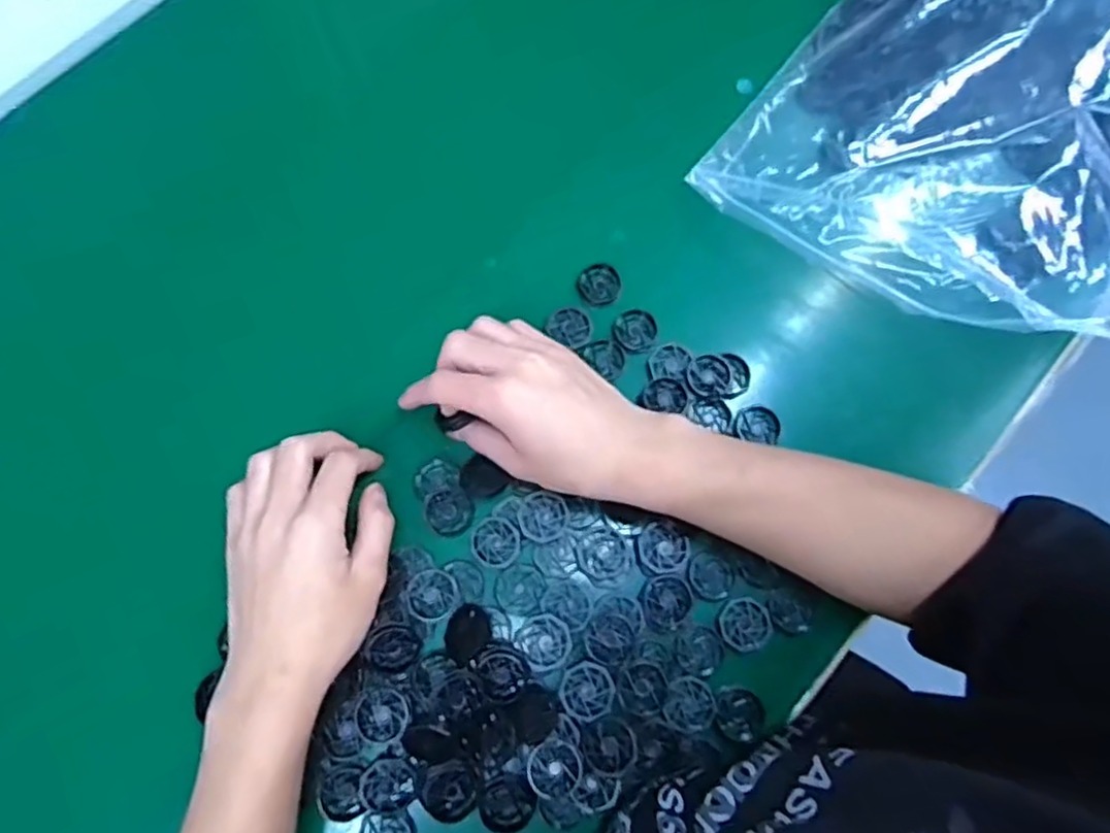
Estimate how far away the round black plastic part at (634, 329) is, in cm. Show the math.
Endpoints: (611, 331), (657, 331)
Actual size ≈ 3.2 cm
Size in pixels = 657 − 611 = 46 px
Focal length ≈ 690 px
Depth = focal length × actual size ÷ size in pixels = 690 × 3.2 ÷ 46 = 48.0 cm
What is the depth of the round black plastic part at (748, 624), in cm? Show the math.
Endpoints: (745, 597), (745, 653)
Actual size ≈ 3.5 cm
Size in pixels = 653 − 597 = 56 px
Depth = focal length × actual size ÷ size in pixels = 690 × 3.5 ÷ 56 = 43.1 cm
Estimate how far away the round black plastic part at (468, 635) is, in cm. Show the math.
Endpoints: (488, 613), (447, 655)
Actual size ≈ 3.5 cm
Size in pixels = √((488 − 447)² + (655 − 613)²) = 59 px
Depth = focal length × actual size ÷ size in pixels = 690 × 3.5 ÷ 59 = 40.9 cm
